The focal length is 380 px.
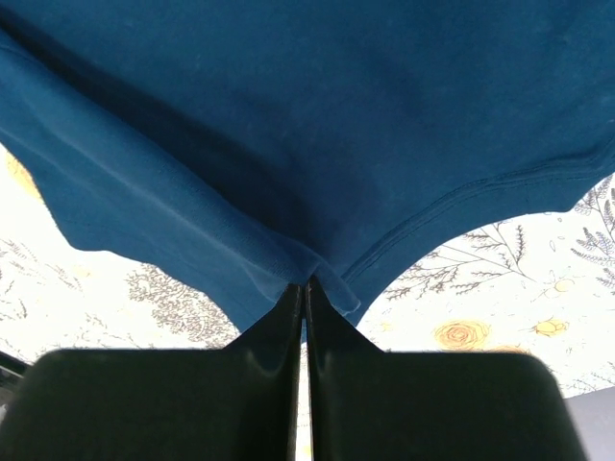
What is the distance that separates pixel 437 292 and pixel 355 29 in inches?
6.21

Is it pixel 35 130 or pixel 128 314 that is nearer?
pixel 35 130

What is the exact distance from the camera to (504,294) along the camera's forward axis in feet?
0.745

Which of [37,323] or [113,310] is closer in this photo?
[113,310]

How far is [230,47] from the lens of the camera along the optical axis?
15.7cm

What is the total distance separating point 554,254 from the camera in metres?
0.205

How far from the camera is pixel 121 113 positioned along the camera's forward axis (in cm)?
18.3

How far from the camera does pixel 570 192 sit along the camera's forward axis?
174mm

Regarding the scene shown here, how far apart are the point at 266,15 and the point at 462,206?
0.414 feet

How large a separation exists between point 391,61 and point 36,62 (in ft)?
0.518

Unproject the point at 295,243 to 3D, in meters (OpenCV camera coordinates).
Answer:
(-0.007, 0.005, 0.213)

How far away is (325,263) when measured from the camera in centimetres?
21.7

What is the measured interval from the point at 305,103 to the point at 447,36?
0.062 m

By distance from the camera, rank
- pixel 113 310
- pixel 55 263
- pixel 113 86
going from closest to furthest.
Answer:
1. pixel 113 86
2. pixel 55 263
3. pixel 113 310

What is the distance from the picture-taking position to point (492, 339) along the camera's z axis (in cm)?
25.4

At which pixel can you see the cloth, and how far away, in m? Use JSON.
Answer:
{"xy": [317, 125], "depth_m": 0.173}

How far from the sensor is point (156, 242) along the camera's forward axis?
0.227 meters

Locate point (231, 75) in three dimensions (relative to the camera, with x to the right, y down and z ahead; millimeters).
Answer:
(-34, -70, 165)
